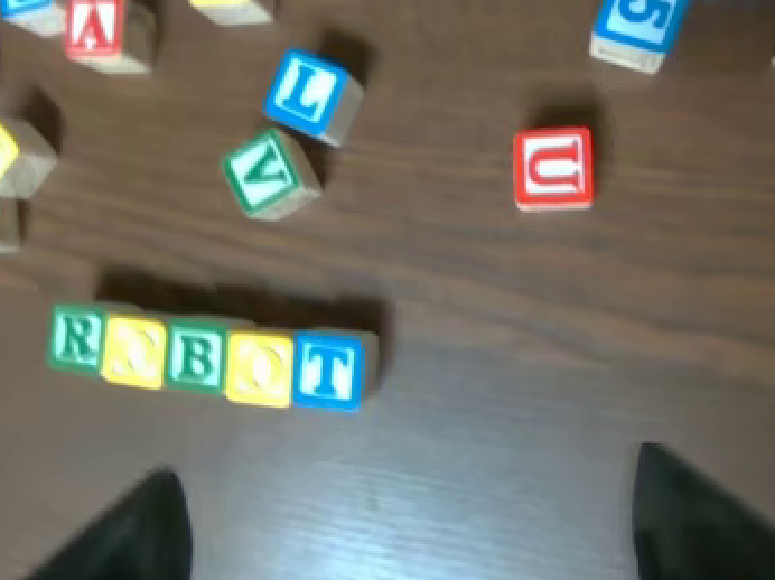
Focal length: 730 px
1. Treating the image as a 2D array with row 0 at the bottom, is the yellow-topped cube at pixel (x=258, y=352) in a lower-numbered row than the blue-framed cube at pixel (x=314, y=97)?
yes
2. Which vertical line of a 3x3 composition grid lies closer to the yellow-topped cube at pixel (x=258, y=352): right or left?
left
